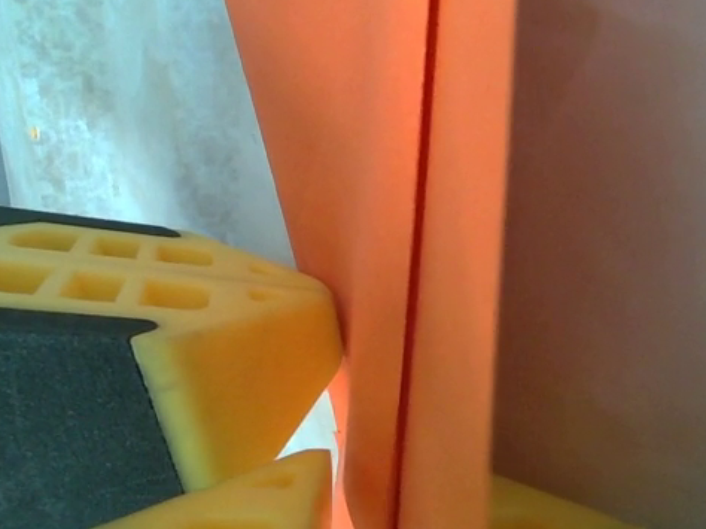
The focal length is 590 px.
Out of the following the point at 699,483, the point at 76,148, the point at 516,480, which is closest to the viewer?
the point at 699,483

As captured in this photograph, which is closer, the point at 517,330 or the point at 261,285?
the point at 517,330

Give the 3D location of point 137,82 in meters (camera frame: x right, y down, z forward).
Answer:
(-0.064, -0.054, 0.174)

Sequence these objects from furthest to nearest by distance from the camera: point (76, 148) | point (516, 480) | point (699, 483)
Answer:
point (76, 148) → point (516, 480) → point (699, 483)

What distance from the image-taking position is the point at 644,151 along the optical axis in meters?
0.059

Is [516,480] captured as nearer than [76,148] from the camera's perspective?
Yes

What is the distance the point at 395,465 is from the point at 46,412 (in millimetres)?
49

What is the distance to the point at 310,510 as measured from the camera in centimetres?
7.1

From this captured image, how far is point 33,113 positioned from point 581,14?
325 mm

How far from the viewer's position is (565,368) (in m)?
0.072

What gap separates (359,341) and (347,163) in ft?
0.094

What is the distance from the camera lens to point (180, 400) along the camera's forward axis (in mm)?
80

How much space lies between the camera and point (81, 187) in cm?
25.8

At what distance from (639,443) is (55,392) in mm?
72

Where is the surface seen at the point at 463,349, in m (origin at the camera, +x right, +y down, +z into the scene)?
(0.013, 0.010, 0.069)

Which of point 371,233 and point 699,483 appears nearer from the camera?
point 699,483

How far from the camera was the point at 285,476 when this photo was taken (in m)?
0.080

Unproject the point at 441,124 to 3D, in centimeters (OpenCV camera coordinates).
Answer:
(1.1, -1.7, 7.1)

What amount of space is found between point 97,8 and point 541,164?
17.6cm

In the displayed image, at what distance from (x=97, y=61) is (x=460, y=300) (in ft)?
0.600

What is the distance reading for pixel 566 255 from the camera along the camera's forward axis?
6.9 cm

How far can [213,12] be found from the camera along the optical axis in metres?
0.126

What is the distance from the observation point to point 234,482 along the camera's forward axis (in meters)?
0.078
